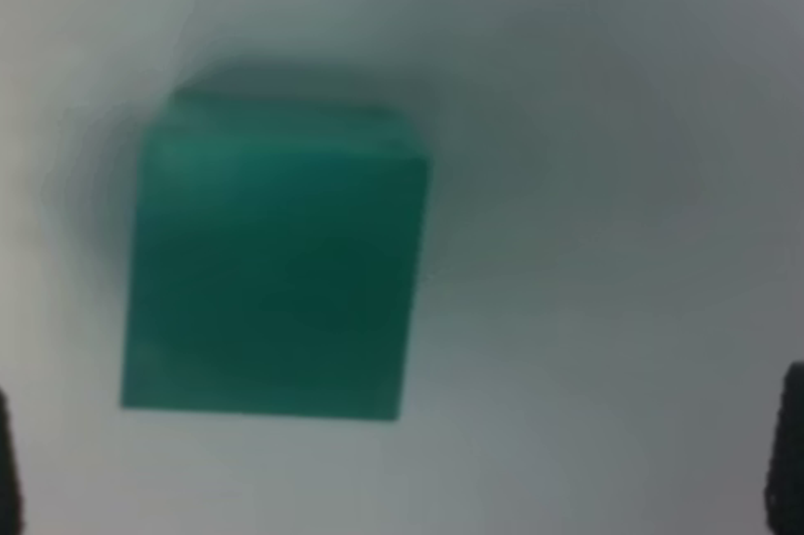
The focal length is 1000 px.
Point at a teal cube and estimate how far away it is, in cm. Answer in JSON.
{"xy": [274, 272], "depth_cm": 12.9}
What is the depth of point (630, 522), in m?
0.177
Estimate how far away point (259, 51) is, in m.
0.157
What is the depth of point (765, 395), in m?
0.175
